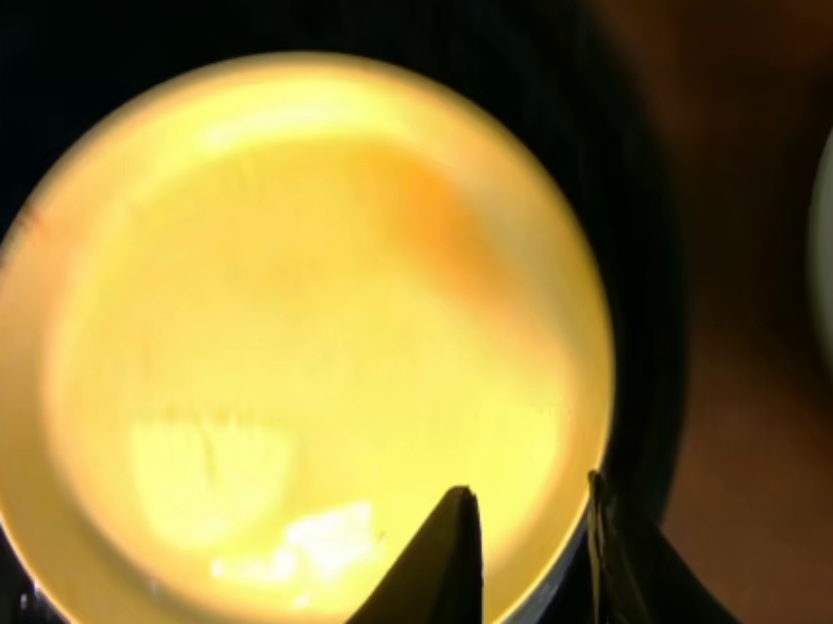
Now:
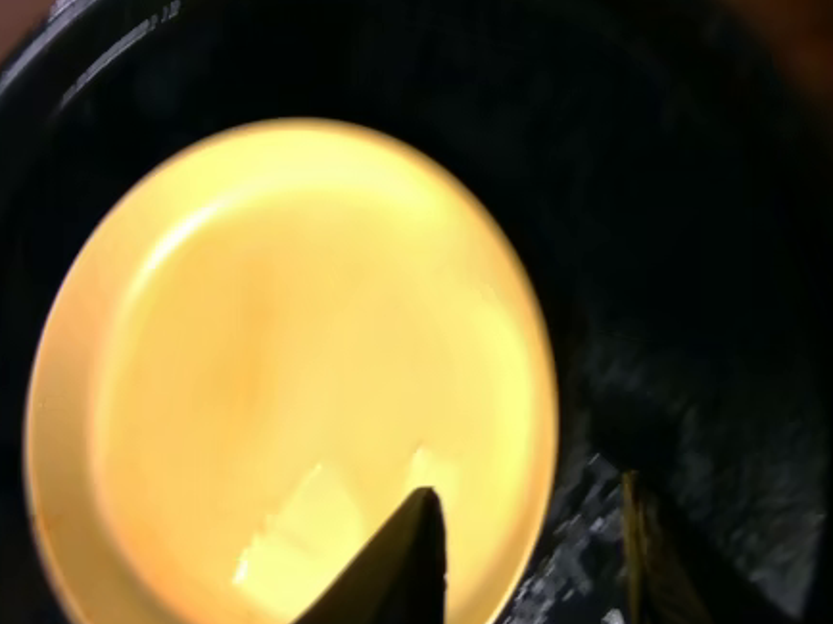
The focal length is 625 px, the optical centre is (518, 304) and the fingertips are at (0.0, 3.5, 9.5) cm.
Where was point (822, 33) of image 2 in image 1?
[689, 94]
